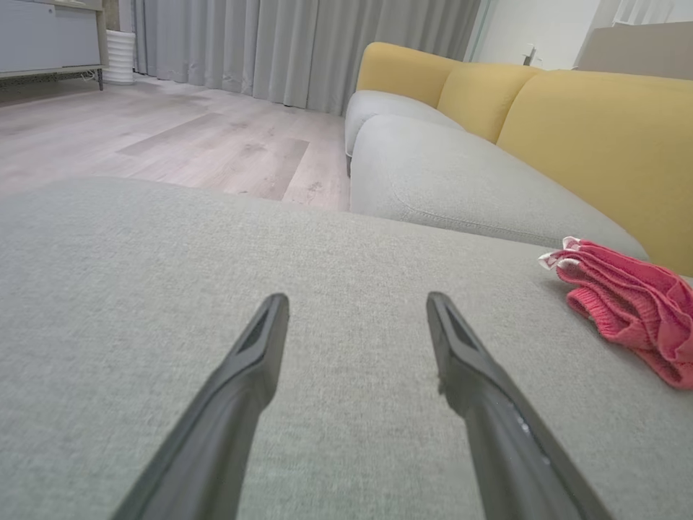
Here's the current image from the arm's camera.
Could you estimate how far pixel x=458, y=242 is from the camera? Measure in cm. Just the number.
40.1
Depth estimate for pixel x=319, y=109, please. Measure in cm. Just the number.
332.4
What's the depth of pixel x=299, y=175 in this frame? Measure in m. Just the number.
1.654
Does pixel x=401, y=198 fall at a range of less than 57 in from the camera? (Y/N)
Y
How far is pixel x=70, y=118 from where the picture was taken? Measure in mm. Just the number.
1706
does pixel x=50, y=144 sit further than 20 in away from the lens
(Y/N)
Y
